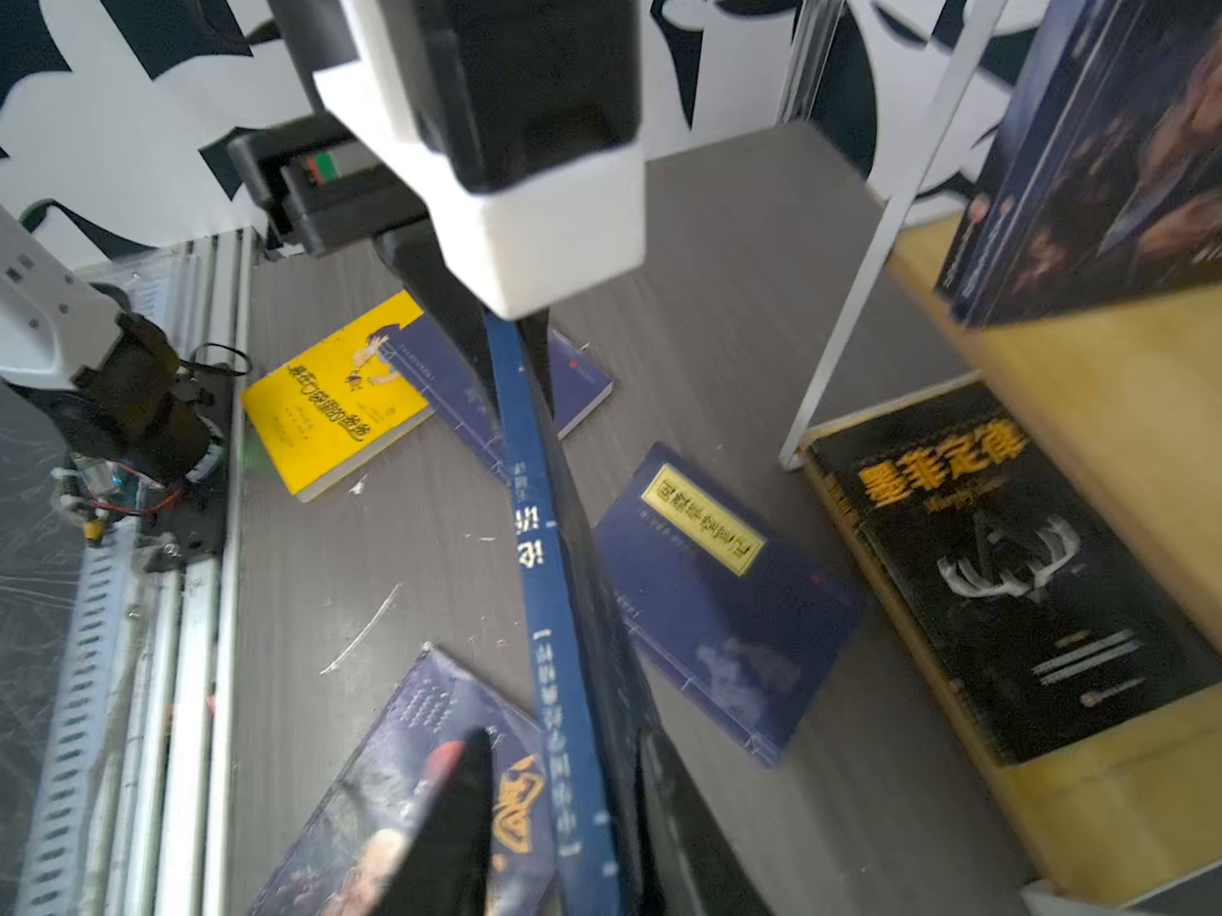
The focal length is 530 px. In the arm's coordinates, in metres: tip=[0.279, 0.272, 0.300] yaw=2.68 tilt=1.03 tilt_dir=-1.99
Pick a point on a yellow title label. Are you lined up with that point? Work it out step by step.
Yellow title label: at (672, 494)
Spot straight below the gripper: (563, 753)
Gap right in the picture ≈ 0.067 m
Gap up in the picture ≈ 0.185 m
Picture right, in the arm's axes = (cos(yaw), sin(yaw)) = (cos(2.68), sin(2.68)) = (-0.895, 0.445)
Picture up, in the arm's axes = (-sin(yaw), cos(yaw)) = (-0.445, -0.895)
Move = gap right × picture right + gap up × picture up = 0.067 × (-0.895, 0.445) + 0.185 × (-0.445, -0.895) = (-0.142, -0.136) m
Target = tip + move = (0.279, 0.272) + (-0.142, -0.136) = (0.137, 0.136) m
Distance to move = √((-0.142)² + (-0.136)²) = 0.197 m
Lined up (within 0.02 m)? 0.197 ≥ 0.02, so no
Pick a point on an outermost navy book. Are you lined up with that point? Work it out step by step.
Outermost navy book: at (739, 614)
Spot straight below the gripper: (563, 753)
Gap right in the picture ≈ 0.108 m
Gap up in the picture ≈ 0.101 m
Picture right, in the arm's axes = (cos(yaw), sin(yaw)) = (cos(2.68), sin(2.68)) = (-0.895, 0.445)
Picture up, in the arm's axes = (-sin(yaw), cos(yaw)) = (-0.445, -0.895)
Move = gap right × picture right + gap up × picture up = 0.108 × (-0.895, 0.445) + 0.101 × (-0.445, -0.895) = (-0.142, -0.042) m
Target = tip + move = (0.279, 0.272) + (-0.142, -0.042) = (0.137, 0.230) m
Distance to move = √((-0.142)² + (-0.042)²) = 0.148 m
Lined up (within 0.02 m)? 0.148 ≥ 0.02, so no
